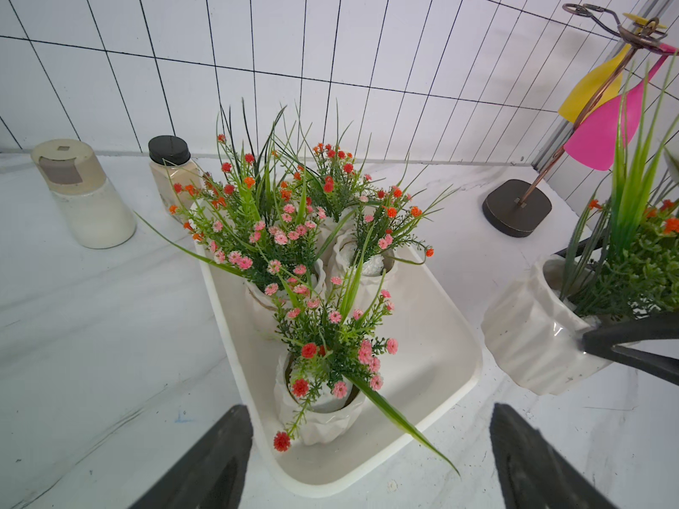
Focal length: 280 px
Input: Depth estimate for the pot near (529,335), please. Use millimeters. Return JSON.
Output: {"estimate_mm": 212}
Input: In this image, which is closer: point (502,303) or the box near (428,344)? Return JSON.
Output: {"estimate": "point (502,303)"}
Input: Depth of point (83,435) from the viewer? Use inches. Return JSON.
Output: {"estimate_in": 10.6}
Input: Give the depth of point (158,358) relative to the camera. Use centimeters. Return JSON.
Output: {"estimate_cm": 31.7}
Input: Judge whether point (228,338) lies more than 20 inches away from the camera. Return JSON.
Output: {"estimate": false}
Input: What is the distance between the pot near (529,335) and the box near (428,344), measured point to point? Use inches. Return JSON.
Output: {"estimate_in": 7.1}
